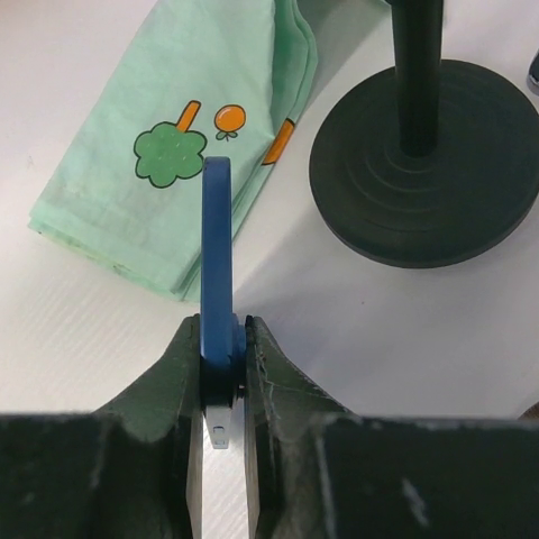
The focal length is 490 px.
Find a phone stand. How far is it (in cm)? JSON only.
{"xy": [430, 154], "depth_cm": 23.4}
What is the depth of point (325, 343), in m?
0.24
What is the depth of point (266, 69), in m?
0.26
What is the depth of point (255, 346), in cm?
11.4
